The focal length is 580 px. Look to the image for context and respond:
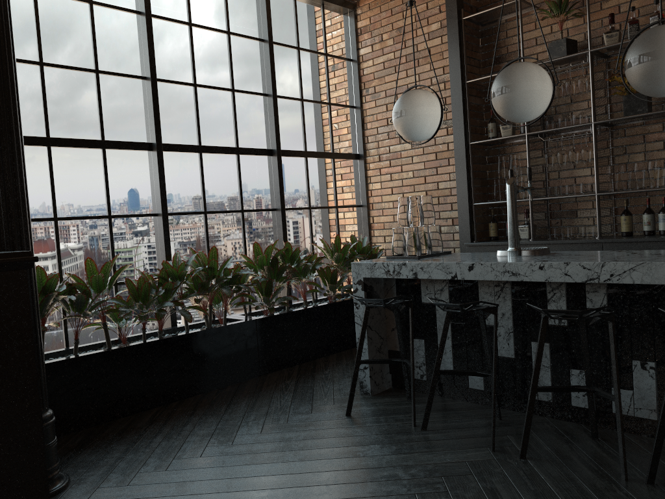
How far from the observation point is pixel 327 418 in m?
3.48

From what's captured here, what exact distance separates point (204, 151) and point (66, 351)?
6.48 ft

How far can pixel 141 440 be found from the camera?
3327mm

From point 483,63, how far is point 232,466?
4.47 metres

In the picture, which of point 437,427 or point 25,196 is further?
point 437,427

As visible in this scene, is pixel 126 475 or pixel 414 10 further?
pixel 414 10

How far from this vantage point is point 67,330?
4.07 metres

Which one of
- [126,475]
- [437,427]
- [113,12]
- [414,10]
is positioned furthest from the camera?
[414,10]

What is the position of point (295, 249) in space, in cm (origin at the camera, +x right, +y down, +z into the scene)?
(-34, 0, 520)

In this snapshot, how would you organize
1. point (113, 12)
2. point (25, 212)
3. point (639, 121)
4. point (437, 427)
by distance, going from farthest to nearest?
point (639, 121), point (113, 12), point (437, 427), point (25, 212)

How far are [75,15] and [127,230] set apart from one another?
1589 mm

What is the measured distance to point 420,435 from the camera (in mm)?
3111

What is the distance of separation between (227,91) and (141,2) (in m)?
0.97

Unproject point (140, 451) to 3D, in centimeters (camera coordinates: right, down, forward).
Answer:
(-105, 111, 315)

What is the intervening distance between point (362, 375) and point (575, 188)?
2.43 metres

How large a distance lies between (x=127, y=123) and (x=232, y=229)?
125 centimetres

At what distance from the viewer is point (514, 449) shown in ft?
9.29

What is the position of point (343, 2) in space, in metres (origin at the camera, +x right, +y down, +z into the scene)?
(0.11, -2.59, 6.05)

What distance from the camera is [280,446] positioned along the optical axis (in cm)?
309

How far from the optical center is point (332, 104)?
602 cm

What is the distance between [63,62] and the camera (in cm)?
409

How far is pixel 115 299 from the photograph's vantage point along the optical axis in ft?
12.8

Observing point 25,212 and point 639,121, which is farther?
point 639,121
